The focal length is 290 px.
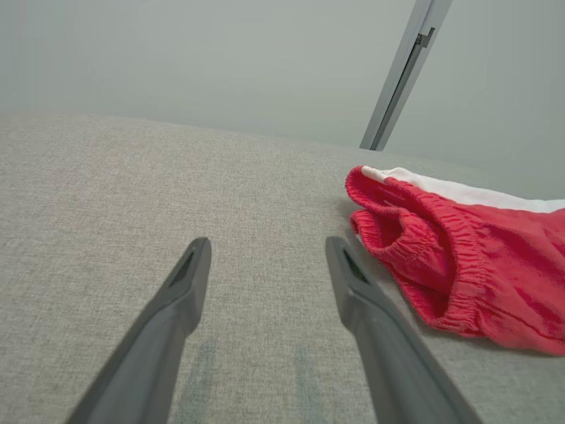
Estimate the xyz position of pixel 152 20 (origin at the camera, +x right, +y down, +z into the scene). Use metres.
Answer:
(-0.214, -0.314, 0.451)

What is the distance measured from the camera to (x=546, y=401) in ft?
0.508

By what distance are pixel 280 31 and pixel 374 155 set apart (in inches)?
11.57

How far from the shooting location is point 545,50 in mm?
542

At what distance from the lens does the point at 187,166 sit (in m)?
0.263

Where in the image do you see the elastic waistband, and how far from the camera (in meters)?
(429,258), 0.164 meters

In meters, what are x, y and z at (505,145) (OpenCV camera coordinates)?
(0.520, -0.156, 0.677)

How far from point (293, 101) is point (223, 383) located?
20.88 inches

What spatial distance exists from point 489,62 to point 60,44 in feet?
2.581

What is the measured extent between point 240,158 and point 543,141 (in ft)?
2.509

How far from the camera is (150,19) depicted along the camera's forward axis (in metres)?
0.449

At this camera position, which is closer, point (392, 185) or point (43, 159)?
point (392, 185)

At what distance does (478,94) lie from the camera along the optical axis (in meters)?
0.599

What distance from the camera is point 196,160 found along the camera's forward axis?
0.905 ft

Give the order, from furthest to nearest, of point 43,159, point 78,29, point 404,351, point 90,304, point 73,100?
point 73,100 → point 78,29 → point 43,159 → point 90,304 → point 404,351

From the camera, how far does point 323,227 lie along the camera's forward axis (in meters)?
0.226

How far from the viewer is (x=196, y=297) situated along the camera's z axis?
0.268ft

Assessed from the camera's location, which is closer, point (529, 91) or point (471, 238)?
point (471, 238)
